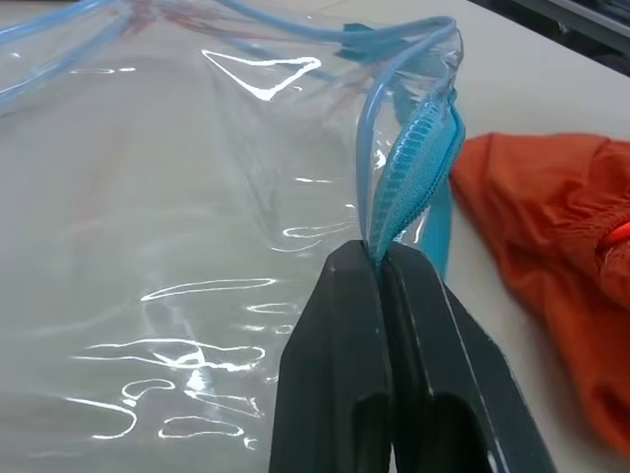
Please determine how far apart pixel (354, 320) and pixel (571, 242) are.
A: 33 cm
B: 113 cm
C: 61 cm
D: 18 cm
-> D
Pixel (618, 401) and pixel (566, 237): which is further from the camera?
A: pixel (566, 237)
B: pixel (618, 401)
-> A
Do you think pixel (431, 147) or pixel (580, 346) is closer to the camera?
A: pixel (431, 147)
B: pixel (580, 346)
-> A
